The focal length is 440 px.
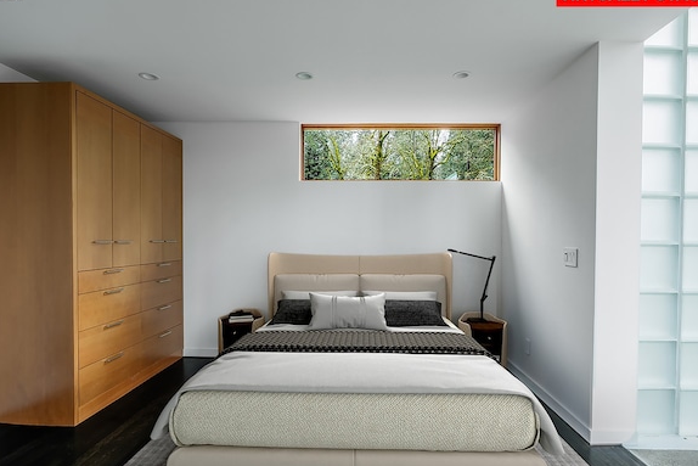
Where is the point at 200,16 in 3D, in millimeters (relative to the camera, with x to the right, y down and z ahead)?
(-795, -1155, 2388)

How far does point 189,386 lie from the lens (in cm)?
212

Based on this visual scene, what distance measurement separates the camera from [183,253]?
179 inches

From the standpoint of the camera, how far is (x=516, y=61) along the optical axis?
9.57 ft

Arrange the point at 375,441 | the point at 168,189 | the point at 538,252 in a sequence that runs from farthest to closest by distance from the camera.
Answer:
the point at 168,189 > the point at 538,252 > the point at 375,441

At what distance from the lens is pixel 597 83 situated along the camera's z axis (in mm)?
2643

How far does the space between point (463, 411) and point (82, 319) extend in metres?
2.55

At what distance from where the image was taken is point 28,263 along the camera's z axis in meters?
2.91

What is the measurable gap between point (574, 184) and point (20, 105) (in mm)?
3690

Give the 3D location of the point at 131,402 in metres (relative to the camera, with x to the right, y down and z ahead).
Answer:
(-1.65, 1.28, 3.33)

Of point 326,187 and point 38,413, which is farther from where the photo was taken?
point 326,187

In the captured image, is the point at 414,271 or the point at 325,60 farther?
the point at 414,271

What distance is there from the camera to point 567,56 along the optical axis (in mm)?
2842

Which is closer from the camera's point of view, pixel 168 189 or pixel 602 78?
pixel 602 78

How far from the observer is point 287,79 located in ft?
10.8

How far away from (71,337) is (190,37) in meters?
2.06

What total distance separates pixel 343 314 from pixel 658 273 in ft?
7.15

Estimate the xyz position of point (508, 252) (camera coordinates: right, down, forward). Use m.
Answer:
(1.56, 0.19, 4.23)

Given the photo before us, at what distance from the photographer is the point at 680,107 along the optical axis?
2.73 meters

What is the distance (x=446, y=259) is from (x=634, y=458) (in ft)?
7.40

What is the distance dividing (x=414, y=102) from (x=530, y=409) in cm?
269

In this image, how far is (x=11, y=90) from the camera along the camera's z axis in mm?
2938

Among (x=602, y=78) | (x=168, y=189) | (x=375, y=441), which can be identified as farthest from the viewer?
(x=168, y=189)
